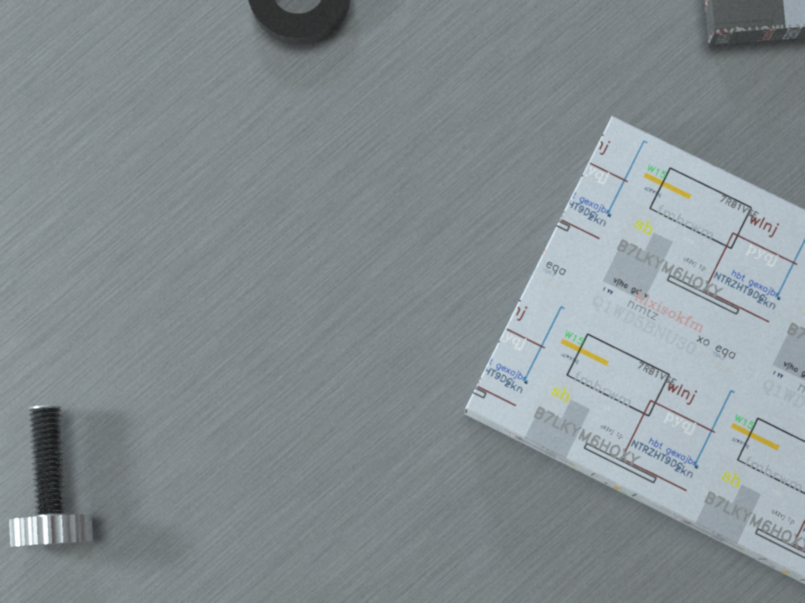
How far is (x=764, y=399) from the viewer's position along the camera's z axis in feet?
4.30

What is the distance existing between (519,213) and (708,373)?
0.15m

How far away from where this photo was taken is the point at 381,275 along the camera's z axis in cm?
137.4

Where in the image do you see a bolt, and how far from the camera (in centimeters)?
[48, 487], 133.2 centimeters

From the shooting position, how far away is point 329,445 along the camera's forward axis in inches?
53.65

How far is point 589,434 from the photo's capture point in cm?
131.0

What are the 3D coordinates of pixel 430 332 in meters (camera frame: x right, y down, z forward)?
(0.017, 0.018, 1.369)

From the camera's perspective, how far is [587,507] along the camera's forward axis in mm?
1355

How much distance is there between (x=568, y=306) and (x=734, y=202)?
11.3 centimetres

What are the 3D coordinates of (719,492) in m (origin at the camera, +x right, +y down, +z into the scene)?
(0.181, 0.109, 1.305)

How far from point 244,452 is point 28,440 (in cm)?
13.0

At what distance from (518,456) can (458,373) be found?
0.06 metres

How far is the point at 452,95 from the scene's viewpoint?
1.39 meters

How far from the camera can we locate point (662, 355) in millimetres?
1315

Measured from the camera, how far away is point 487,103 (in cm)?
138.5
